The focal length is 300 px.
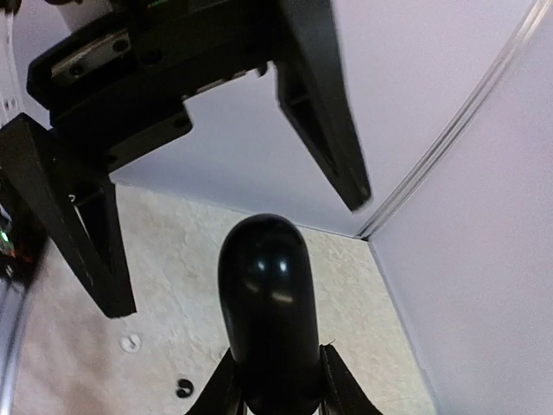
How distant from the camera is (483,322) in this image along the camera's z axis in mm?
456

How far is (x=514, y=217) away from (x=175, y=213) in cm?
66.5

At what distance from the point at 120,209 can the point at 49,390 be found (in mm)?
327

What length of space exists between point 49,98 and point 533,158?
0.689 metres

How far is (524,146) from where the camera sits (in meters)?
0.446

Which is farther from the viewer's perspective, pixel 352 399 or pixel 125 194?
pixel 125 194

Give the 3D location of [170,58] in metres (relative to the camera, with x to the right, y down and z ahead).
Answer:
(-0.039, -0.054, 0.093)

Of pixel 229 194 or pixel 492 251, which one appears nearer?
pixel 492 251

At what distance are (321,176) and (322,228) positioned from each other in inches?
7.13

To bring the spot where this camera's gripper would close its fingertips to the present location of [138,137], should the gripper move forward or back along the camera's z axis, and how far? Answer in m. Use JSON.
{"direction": "forward", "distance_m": 0.029}

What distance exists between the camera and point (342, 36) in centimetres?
45.3

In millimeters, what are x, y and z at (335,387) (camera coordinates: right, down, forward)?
(15, 46, 65)

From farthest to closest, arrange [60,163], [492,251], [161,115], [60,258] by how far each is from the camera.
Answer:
1. [492,251]
2. [60,258]
3. [161,115]
4. [60,163]

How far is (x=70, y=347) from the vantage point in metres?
0.279

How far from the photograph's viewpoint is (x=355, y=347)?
1.630 feet

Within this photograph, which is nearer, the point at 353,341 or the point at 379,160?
the point at 353,341

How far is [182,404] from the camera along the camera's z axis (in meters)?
0.303

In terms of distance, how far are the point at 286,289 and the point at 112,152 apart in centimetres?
10.7

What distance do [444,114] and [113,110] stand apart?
69.3cm

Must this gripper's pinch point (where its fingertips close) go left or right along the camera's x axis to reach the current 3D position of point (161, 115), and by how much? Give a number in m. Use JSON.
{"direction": "left", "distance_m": 0.054}

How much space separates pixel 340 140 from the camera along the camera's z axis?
9.1cm

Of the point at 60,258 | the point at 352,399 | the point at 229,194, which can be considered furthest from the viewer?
the point at 229,194

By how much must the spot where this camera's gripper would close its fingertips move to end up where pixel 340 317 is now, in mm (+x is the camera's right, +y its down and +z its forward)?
(120, 163, 444)

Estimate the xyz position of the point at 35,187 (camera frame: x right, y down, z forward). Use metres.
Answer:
(-0.074, -0.006, 0.069)

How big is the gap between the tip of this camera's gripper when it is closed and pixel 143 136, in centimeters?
11.0

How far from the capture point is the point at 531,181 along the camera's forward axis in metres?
0.426

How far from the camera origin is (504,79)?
0.496 metres
